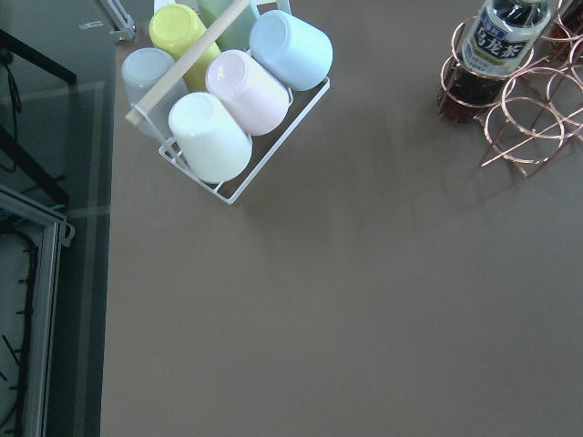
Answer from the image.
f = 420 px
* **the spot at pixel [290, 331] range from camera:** 48 centimetres
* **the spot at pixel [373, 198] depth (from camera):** 51 centimetres
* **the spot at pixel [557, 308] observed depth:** 46 centimetres
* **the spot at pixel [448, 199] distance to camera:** 50 centimetres
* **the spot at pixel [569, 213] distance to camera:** 49 centimetres
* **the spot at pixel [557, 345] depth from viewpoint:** 45 centimetres
